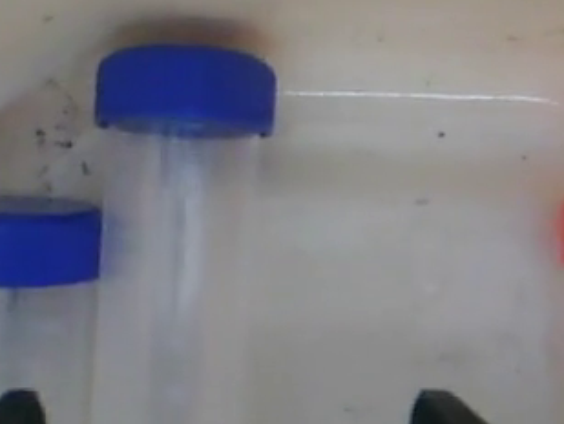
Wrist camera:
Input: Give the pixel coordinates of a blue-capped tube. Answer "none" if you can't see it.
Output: (185, 90)
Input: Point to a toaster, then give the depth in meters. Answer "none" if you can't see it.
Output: none
